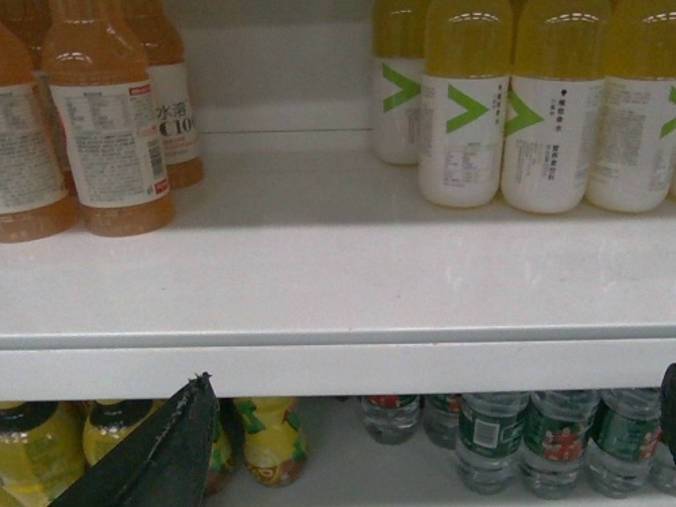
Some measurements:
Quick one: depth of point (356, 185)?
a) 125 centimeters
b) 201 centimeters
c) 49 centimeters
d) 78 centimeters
c)
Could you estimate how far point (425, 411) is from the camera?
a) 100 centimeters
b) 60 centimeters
b)
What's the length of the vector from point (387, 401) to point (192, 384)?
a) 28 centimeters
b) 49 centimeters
b)
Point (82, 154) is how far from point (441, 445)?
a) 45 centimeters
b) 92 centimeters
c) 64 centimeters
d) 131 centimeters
a)
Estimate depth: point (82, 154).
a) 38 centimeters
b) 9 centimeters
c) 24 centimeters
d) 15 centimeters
a)
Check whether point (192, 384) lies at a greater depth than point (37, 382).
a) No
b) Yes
a)
